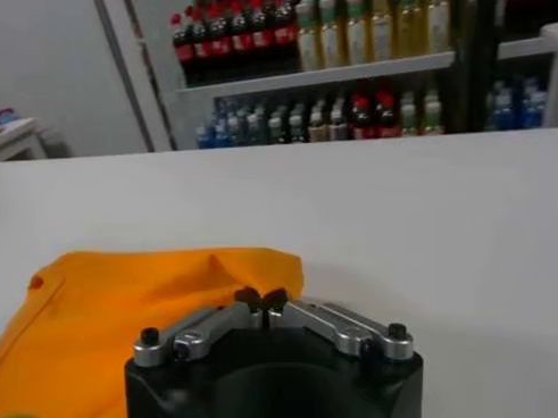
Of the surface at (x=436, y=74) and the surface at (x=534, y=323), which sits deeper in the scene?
The surface at (x=436, y=74).
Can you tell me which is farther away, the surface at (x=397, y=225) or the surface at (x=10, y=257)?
The surface at (x=10, y=257).
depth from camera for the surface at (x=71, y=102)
2221 mm.
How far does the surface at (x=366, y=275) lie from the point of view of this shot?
309 mm.
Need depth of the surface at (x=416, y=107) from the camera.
1270 mm.
